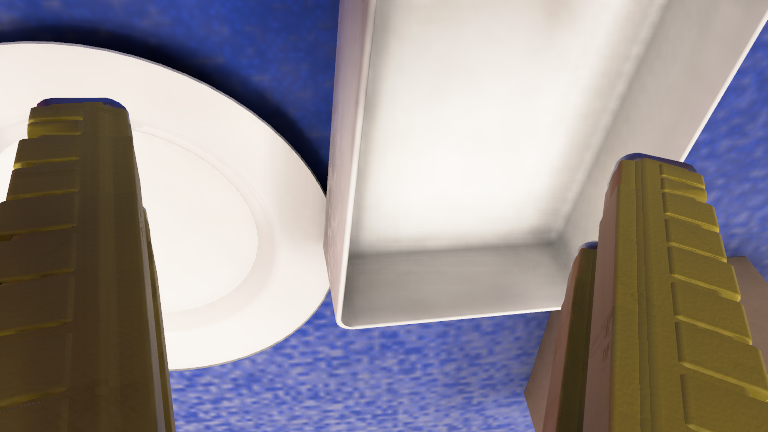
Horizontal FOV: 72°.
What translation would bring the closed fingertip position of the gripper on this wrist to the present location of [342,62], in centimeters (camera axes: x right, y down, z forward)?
(-1.5, -5.8, 7.4)

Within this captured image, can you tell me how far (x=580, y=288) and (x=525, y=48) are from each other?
15.6 centimetres

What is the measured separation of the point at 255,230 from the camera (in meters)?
0.33

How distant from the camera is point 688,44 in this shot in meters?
0.24

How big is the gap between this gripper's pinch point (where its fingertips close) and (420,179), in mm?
153

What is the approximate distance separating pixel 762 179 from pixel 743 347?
325 mm

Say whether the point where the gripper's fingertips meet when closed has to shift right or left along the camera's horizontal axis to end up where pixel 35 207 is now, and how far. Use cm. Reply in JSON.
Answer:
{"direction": "left", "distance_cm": 5.7}

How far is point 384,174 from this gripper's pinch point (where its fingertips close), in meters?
0.14

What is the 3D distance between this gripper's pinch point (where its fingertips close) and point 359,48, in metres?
0.07

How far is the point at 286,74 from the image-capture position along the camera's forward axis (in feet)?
0.89

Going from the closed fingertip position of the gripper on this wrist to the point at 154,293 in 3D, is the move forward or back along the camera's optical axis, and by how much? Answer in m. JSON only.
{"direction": "back", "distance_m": 0.027}

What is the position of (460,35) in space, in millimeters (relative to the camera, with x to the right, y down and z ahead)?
(36, -84, 245)

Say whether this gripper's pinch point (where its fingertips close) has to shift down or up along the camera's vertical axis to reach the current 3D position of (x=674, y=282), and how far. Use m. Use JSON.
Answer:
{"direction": "down", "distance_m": 0.018}

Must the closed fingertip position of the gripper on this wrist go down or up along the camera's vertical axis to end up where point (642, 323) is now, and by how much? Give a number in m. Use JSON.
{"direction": "down", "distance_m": 0.024}

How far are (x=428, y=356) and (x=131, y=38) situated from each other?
32.8 cm

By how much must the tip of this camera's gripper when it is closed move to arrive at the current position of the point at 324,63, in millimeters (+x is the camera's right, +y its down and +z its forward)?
(-28, -72, 121)

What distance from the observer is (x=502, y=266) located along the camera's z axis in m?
0.33

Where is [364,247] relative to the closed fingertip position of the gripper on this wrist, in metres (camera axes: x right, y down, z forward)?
(-0.009, 0.025, 0.176)

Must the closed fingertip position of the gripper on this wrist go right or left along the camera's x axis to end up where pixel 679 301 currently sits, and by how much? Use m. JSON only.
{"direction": "right", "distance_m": 0.054}

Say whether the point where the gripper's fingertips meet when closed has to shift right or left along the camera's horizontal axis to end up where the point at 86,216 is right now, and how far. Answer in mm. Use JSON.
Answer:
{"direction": "left", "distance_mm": 48}
